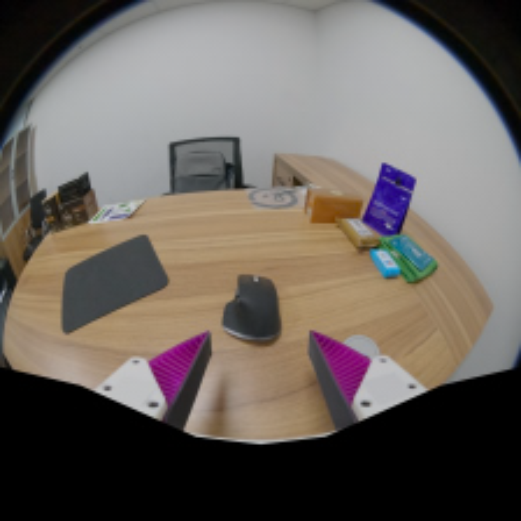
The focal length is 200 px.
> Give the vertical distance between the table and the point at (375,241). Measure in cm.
2.6
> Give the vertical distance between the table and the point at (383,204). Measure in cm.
8.1
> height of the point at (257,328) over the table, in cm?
2.2
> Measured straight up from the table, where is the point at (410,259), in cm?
2.9
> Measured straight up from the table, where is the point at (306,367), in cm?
0.0
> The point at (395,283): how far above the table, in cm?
0.0
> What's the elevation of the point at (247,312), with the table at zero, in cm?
3.8
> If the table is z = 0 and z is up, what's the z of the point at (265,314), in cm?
3.4
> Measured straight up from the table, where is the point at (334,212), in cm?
3.3
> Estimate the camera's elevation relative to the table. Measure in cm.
25.2
